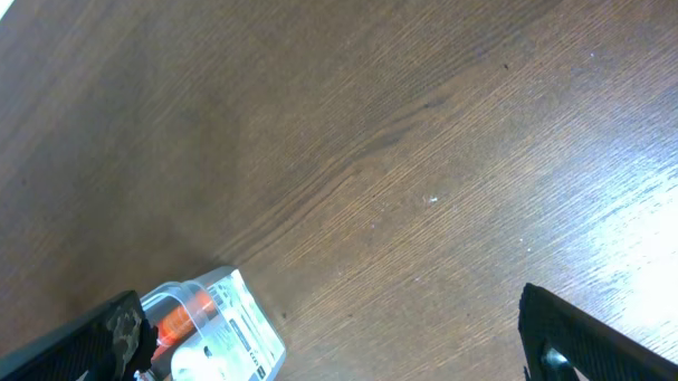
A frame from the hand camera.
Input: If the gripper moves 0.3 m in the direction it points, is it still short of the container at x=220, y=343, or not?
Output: no
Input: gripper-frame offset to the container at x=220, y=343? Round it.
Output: left 0.08 m, down 0.17 m and forward 0.14 m
